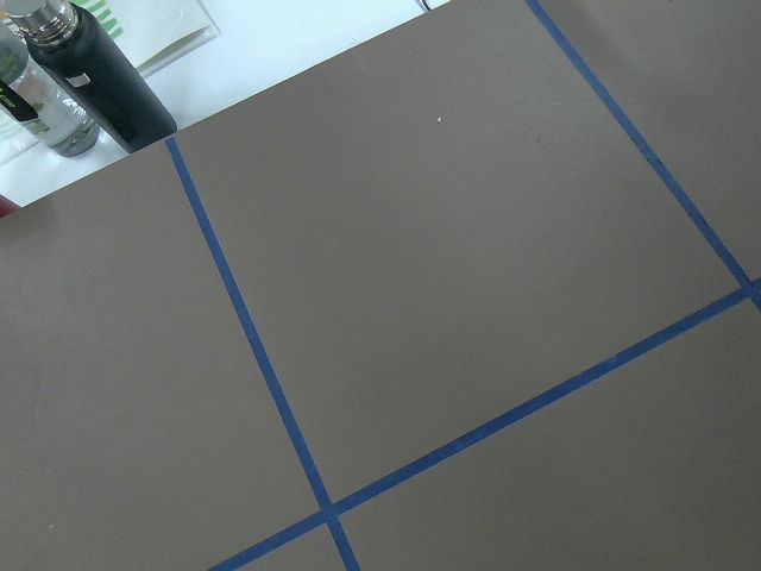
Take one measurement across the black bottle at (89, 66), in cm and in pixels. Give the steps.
Physical size ≈ 6.7 cm
Edges: (65, 91), (113, 43)
Size in pixels = √((113 − 65)² + (91 − 43)²) = 68 px
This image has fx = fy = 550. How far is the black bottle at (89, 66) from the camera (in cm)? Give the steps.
Depth = focal length × physical size ÷ size in pixels = 550 × 6.7 ÷ 68 = 54.2 cm
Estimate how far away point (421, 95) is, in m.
0.56
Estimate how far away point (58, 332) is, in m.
0.52
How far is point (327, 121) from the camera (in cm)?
55.7
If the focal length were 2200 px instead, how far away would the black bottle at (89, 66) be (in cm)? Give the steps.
Depth = focal length × physical size ÷ size in pixels = 2200 × 6.7 ÷ 68 = 216.8 cm
